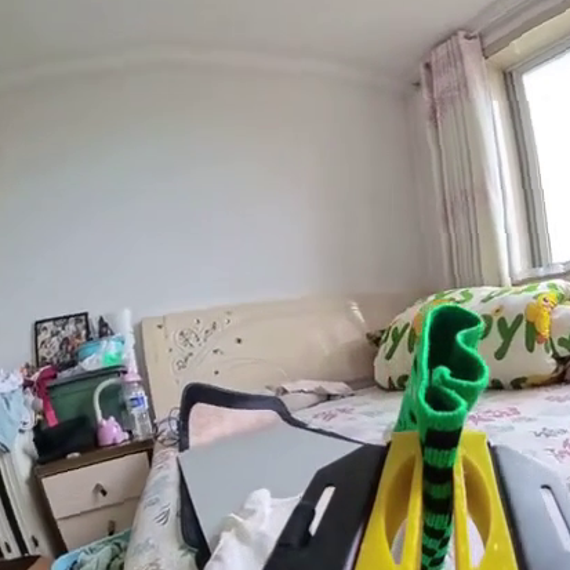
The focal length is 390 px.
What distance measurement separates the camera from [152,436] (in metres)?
1.78

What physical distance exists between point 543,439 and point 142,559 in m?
0.88

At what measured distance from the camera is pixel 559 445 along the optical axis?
2.049 feet

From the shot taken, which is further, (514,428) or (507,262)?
(507,262)

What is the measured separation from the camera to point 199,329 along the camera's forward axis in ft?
7.88

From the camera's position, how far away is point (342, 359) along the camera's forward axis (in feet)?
8.23

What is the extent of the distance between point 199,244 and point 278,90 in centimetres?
134.1

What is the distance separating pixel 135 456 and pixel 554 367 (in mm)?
1903

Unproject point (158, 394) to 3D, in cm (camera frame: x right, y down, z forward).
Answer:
(-74.8, 56.0, 219.5)

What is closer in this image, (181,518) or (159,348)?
(181,518)

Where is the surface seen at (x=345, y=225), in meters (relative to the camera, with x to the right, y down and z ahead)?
(0.413, -0.428, 2.844)

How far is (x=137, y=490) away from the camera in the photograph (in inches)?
63.30

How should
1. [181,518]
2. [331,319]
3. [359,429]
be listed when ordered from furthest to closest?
[331,319] > [359,429] > [181,518]

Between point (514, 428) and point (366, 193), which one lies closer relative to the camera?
point (514, 428)

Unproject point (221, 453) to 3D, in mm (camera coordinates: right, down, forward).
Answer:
(-241, 543, 1265)

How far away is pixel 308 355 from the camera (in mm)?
2475

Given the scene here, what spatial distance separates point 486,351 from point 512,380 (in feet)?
0.58

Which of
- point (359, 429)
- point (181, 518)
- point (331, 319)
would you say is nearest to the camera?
point (181, 518)

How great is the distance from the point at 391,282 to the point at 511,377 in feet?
4.82

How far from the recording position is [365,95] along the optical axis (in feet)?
10.29

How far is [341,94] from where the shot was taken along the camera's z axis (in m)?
3.09

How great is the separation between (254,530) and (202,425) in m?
1.14

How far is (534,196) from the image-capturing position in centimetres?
217.2
